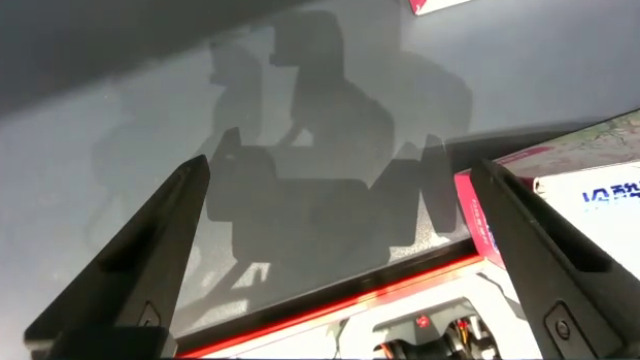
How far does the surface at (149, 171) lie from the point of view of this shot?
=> 17 cm
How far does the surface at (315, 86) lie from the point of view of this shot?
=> 17 cm
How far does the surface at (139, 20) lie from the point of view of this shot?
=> 18 cm
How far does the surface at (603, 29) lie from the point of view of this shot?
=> 17 cm
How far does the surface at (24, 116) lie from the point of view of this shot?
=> 18 cm
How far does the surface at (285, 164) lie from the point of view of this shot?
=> 17 cm
